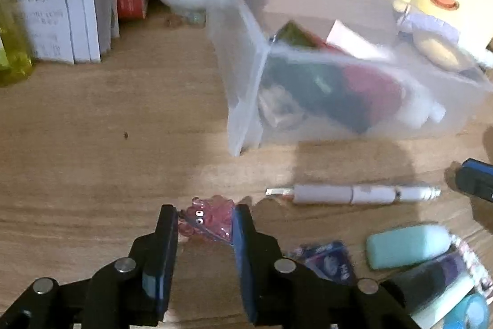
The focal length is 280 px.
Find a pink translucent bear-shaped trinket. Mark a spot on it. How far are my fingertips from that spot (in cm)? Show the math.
Where the fingertips would meet: pixel (205, 216), depth ≈ 13.1 cm
Pink translucent bear-shaped trinket: pixel (206, 219), depth ≈ 13.8 cm
Ahead = object depth − fingertip depth = 13.8 − 13.1 = 0.7 cm
Right of the fingertips ≈ 0.1 cm
Down from the fingertips ≈ 0.3 cm
Distance = √(ahead² + right² + down²) = √(0.7² + 0.1² + 0.3²) = 0.8 cm
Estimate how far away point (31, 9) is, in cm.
17.8
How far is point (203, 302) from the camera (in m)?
0.116
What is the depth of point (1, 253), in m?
0.116
